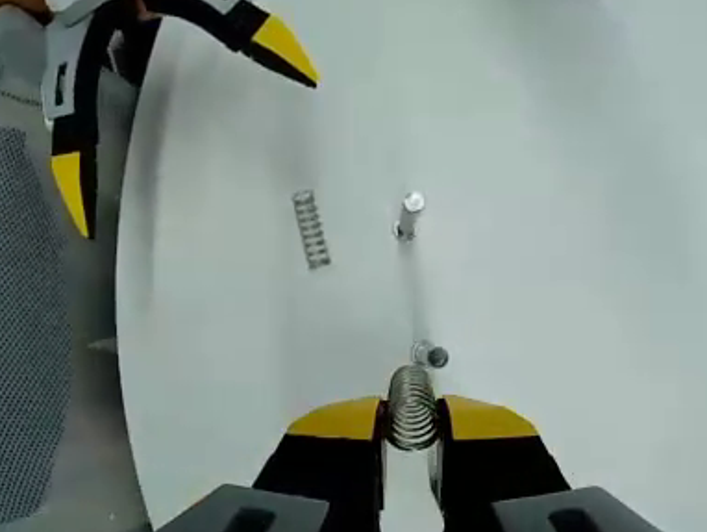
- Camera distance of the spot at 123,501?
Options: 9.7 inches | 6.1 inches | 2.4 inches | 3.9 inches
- 9.7 inches
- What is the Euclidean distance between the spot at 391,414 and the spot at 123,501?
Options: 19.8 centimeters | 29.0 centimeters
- 29.0 centimeters
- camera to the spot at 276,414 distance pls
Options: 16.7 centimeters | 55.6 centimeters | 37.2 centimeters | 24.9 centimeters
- 24.9 centimeters
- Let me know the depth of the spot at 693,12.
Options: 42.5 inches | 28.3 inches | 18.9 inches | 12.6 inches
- 12.6 inches
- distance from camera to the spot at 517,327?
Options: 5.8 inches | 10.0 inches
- 10.0 inches
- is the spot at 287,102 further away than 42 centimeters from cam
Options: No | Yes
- No
